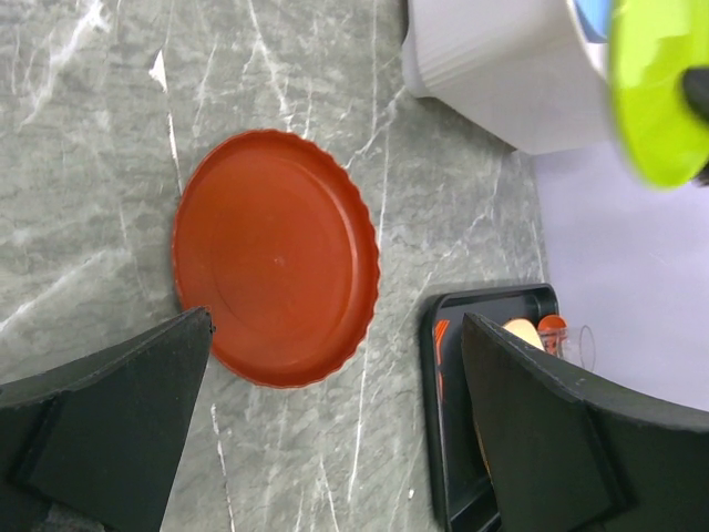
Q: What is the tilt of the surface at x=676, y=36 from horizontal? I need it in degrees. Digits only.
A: 19
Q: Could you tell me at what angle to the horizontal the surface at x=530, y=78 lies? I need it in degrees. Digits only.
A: 81
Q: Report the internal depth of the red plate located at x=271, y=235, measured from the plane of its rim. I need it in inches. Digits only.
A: 0.6
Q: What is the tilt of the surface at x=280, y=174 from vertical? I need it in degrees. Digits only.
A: 87
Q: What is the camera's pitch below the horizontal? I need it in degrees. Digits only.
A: 43
